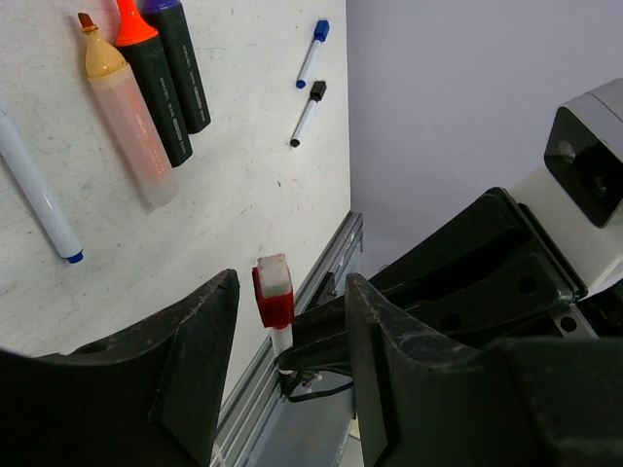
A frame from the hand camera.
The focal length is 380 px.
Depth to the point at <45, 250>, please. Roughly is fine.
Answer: 0.18 m
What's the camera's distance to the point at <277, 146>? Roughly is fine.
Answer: 0.39 m
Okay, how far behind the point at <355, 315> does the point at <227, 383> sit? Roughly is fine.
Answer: 0.24 m
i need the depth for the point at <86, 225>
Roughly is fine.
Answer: 0.20 m
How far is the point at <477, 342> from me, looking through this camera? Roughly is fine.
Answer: 0.16 m
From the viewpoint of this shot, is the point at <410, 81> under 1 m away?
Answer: yes
